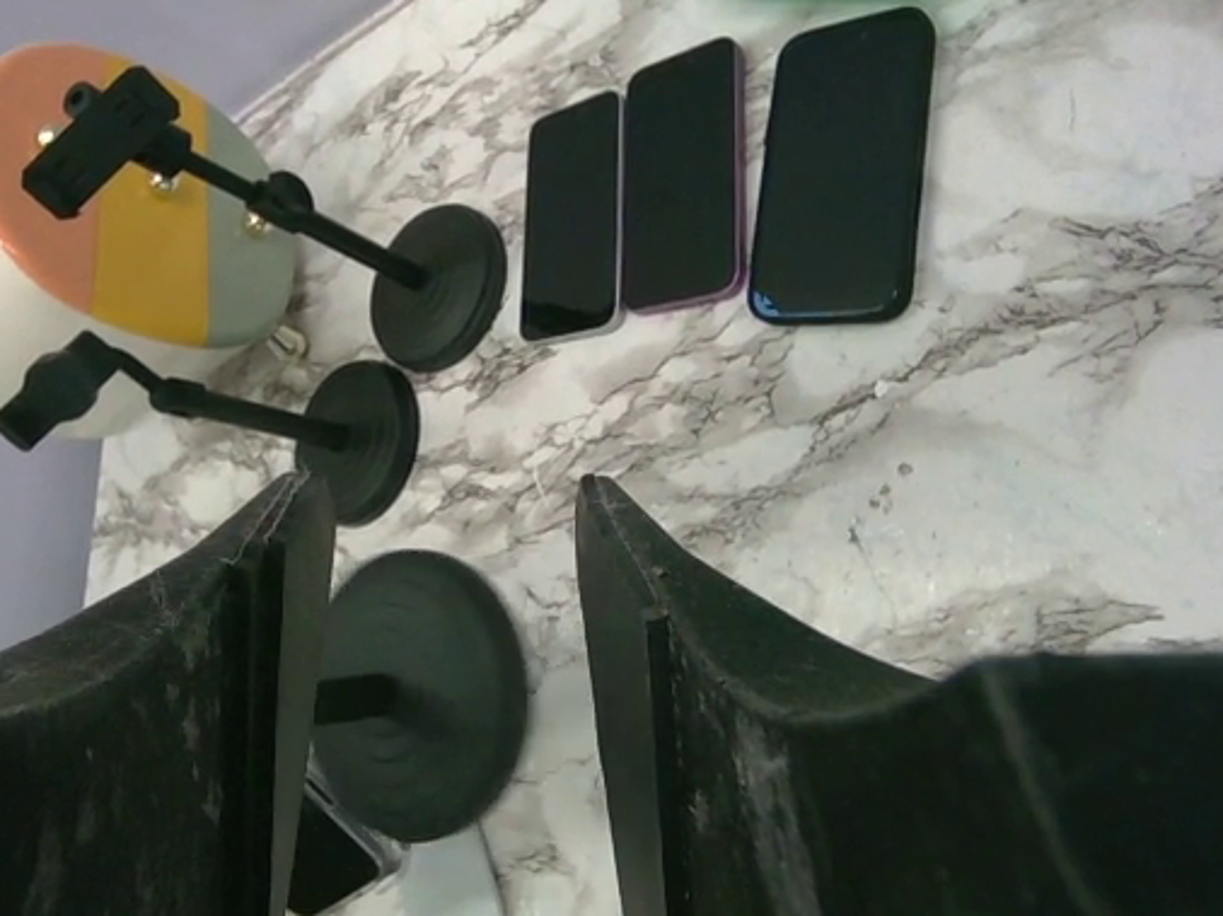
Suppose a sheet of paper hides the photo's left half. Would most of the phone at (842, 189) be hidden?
no
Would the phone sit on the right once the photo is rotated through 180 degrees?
no
